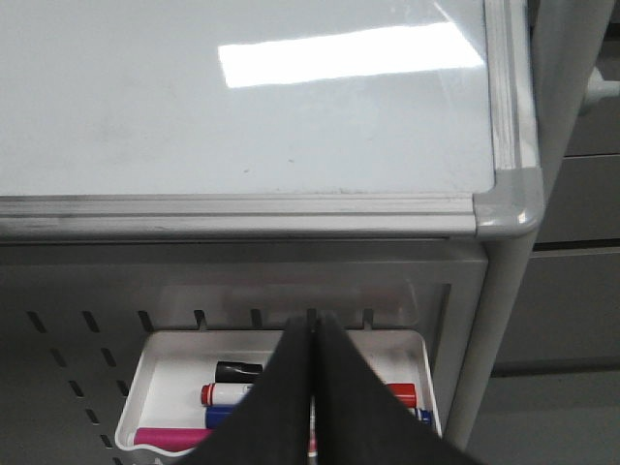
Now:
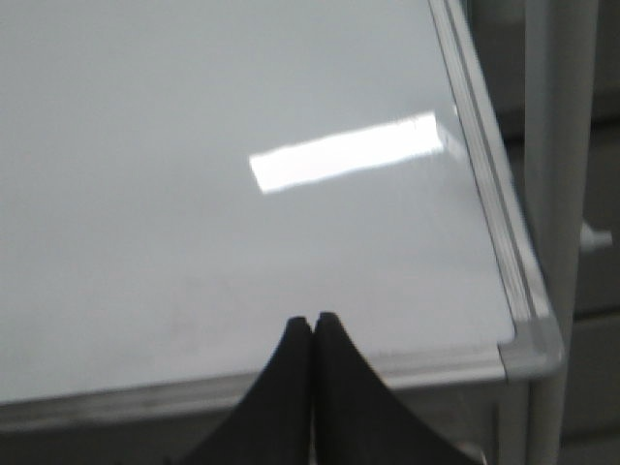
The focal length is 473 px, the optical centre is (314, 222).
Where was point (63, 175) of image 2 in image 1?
out of view
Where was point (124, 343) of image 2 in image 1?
[39, 145]
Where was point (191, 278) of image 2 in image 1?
[127, 81]
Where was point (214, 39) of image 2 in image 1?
out of view
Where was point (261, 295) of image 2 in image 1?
[210, 112]
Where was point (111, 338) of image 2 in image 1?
[23, 137]
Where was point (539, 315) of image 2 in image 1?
[524, 164]
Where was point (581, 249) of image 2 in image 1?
[586, 96]
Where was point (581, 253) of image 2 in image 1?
[585, 101]
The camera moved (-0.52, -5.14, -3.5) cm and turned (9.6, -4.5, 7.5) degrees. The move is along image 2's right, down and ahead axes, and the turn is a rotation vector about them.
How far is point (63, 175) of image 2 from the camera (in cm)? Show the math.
Match in image 1: out of view, so can't triangulate
Depth ≈ 31.4 cm
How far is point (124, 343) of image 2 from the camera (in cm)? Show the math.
Match in image 1: (39, 145)
Lens distortion: small
Without the rotation = (39, 145) rotated by (-9.6, 4.5, -7.5) degrees = (86, 259)
Shift in y = 259 − 343 = -84 px
Pixels from centre = 259 − 222 = 37 px
Depth = (focal length × move down − pixels from centre × move ahead) / shift = (473 × (-5.14) − 37 × (-3.5)) / (-84) = (-2431.22 − (-129.5)) / (-84) = -2301.72 / (-84) = 27.4 cm
